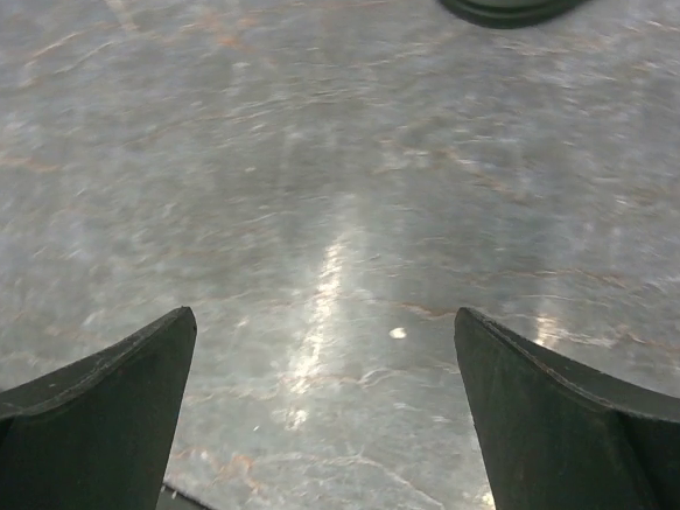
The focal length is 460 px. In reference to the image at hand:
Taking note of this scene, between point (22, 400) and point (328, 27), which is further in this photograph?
point (328, 27)

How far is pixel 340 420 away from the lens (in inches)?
10.54

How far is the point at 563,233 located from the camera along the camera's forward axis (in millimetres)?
233

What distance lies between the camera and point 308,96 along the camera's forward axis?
27.8cm

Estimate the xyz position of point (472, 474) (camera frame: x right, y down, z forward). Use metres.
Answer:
(0.071, 0.117, 0.245)

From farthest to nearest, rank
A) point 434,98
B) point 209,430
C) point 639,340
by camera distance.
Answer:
1. point 209,430
2. point 434,98
3. point 639,340

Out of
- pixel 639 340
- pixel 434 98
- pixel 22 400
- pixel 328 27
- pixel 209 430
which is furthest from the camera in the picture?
pixel 209 430

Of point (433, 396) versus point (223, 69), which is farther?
point (223, 69)

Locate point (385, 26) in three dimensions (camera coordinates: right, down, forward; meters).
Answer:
(0.026, -0.133, 0.264)

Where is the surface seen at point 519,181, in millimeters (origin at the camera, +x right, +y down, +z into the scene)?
(94, -39, 240)

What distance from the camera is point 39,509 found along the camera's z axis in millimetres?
69

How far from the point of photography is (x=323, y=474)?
10.63 inches

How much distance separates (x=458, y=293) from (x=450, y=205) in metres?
0.05

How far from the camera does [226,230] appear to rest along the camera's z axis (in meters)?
0.29

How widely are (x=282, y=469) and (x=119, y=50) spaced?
309 millimetres

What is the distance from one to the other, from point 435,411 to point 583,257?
11.2 cm

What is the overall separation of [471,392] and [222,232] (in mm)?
206

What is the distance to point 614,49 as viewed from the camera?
0.747 feet

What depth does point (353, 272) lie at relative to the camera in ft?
0.88

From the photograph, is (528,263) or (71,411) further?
(528,263)

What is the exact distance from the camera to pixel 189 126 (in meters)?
0.30

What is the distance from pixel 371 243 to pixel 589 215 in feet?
0.37

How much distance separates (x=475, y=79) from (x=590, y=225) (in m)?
0.10
